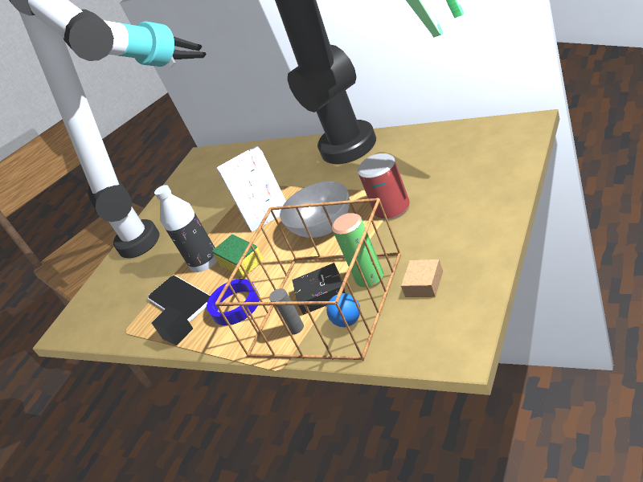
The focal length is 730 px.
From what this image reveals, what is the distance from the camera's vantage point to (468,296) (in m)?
1.19

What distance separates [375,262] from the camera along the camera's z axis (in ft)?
4.14

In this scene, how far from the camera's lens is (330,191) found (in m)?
1.50

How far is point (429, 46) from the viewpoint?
5.068 ft

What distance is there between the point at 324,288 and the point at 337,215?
0.588ft

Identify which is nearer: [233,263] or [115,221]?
[233,263]

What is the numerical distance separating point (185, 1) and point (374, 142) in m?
0.55

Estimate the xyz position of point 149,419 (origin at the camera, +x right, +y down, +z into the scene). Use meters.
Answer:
(-0.595, 0.621, 2.530)

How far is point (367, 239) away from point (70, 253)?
174.0 cm

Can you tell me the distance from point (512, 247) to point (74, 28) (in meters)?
0.85

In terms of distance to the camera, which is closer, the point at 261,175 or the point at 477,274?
the point at 477,274

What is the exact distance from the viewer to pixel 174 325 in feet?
4.39

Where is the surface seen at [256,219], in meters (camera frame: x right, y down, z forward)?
(-0.137, -0.045, 1.543)

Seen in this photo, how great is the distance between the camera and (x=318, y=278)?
1.31 meters

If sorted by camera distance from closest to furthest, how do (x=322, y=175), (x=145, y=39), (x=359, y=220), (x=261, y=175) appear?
1. (x=359, y=220)
2. (x=145, y=39)
3. (x=261, y=175)
4. (x=322, y=175)

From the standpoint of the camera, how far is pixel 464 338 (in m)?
1.12

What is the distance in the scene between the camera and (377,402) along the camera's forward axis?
223.5 cm
